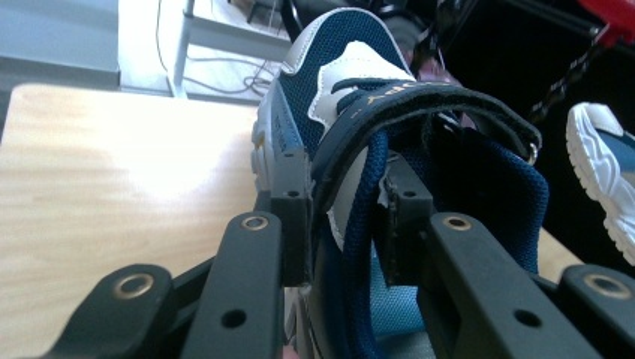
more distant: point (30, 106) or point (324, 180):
point (30, 106)
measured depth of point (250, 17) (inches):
127
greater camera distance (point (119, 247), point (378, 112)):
point (119, 247)
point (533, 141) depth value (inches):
5
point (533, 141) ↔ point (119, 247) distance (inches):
12
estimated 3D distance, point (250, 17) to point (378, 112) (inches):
141
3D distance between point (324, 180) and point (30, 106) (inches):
17
